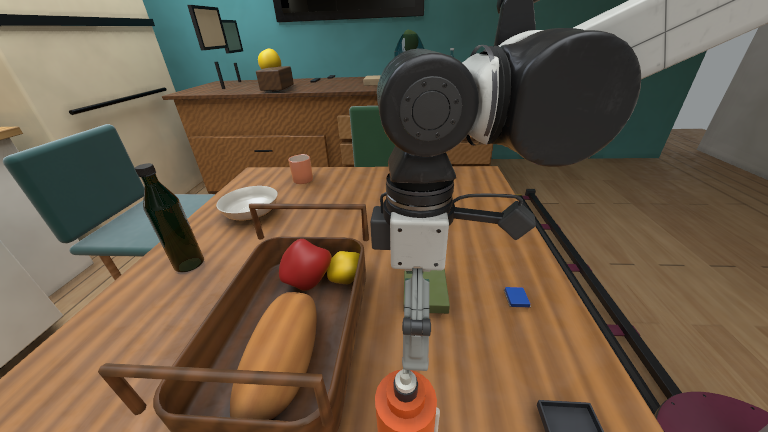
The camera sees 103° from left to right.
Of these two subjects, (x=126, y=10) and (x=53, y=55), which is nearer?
(x=53, y=55)

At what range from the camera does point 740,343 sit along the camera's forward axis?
1392mm

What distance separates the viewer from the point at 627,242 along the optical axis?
2.047m

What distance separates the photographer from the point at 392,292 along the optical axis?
71.1 cm

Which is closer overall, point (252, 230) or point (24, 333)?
point (252, 230)

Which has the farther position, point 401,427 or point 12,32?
point 12,32

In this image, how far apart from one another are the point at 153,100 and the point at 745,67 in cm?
534.1

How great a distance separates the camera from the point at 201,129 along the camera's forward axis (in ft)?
8.418

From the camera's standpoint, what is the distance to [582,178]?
2898 millimetres

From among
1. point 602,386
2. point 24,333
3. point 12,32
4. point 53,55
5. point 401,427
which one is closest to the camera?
point 401,427

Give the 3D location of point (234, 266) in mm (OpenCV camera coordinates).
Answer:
(-392, 132, 810)

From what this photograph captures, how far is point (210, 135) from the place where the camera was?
258.7 cm

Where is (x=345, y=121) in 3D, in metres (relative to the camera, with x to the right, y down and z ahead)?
(-0.300, -0.736, 2.404)

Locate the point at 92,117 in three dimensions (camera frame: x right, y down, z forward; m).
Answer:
(-1.919, -0.648, 2.032)

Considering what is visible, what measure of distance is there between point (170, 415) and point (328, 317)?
0.962 feet

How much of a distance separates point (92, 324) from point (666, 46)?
3.343ft

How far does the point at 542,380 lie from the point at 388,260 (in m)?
0.417

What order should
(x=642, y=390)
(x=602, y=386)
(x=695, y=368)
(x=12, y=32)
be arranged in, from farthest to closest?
(x=12, y=32)
(x=695, y=368)
(x=642, y=390)
(x=602, y=386)

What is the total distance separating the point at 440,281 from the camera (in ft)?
2.293

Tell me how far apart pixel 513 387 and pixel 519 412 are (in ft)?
0.129

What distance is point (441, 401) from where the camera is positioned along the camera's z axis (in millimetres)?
500

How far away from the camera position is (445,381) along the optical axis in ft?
1.734

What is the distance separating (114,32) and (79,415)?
272.3cm
